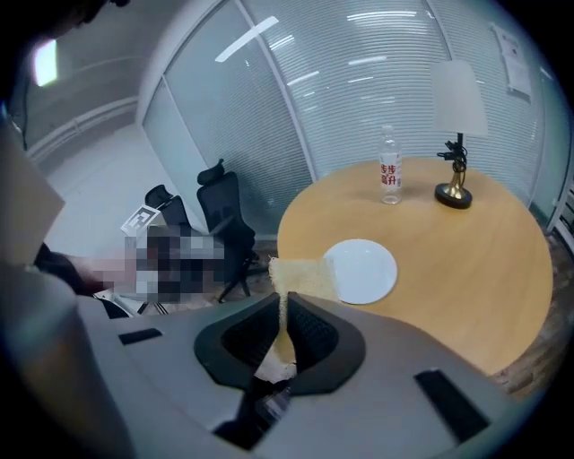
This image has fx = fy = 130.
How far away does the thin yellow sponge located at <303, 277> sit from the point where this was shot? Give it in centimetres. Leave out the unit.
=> 12.1
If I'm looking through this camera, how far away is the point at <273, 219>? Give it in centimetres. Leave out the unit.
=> 146.8
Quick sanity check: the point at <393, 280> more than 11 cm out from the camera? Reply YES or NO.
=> YES
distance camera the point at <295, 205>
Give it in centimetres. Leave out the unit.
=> 59.0
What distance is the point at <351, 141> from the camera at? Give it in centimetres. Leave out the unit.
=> 72.7
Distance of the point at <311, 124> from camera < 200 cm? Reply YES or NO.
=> YES
